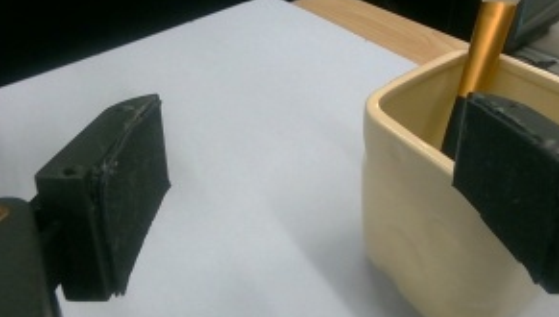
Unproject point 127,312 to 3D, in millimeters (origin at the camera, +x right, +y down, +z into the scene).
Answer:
(-88, 89, 248)

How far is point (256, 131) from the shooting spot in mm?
357

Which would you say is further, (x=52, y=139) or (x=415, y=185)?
(x=52, y=139)

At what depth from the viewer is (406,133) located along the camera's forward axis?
0.545ft

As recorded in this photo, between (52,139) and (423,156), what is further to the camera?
(52,139)

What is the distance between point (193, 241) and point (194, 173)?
6.4cm

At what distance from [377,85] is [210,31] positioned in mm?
232

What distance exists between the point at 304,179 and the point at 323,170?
17 mm

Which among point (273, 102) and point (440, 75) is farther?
point (273, 102)

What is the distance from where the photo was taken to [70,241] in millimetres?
71

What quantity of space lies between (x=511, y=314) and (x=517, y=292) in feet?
0.077

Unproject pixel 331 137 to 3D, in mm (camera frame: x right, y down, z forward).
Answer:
(43, -18, 341)

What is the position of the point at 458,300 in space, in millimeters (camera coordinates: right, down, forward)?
(78, 62, 184)

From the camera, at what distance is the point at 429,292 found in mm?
199

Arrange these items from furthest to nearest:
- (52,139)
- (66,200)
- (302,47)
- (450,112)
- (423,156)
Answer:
1. (302,47)
2. (52,139)
3. (450,112)
4. (423,156)
5. (66,200)

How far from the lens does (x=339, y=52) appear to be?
439 mm

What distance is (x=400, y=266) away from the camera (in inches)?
8.35

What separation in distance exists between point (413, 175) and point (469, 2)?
1436mm

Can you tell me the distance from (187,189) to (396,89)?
185 mm

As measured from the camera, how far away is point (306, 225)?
27.9cm

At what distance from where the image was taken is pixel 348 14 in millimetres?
549

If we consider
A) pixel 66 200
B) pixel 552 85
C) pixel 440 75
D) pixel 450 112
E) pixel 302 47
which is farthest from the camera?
pixel 302 47

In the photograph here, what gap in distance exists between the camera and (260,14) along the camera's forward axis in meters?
0.531
